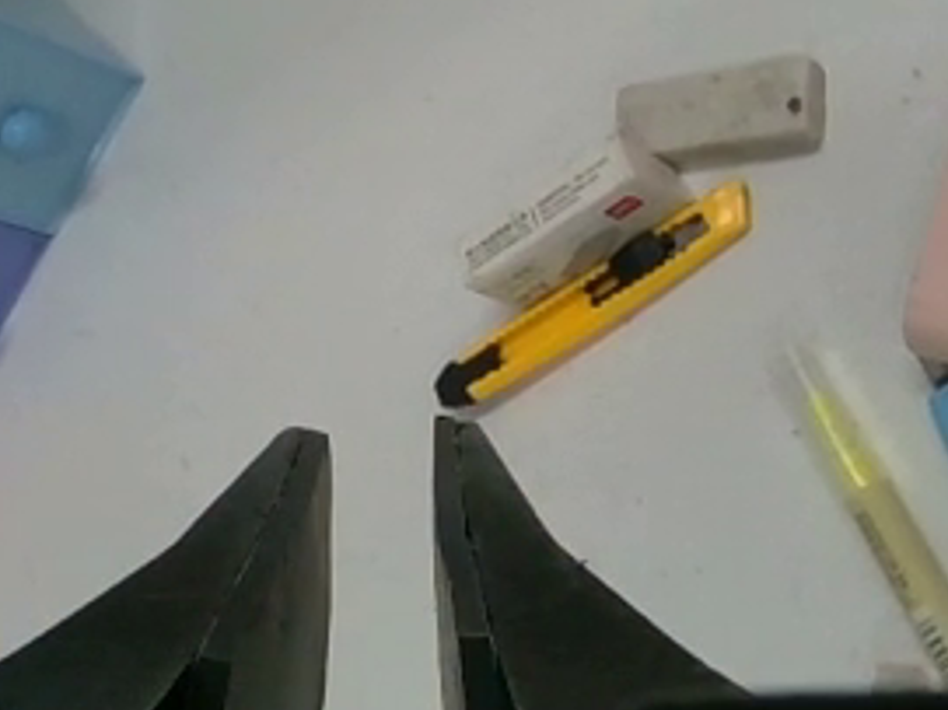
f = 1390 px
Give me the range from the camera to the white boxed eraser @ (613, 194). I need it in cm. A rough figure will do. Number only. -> 34
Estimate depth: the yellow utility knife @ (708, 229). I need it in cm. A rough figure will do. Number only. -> 35
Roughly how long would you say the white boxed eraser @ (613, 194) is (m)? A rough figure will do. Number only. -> 0.06
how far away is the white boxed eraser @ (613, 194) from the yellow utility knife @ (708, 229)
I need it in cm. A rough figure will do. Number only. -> 3
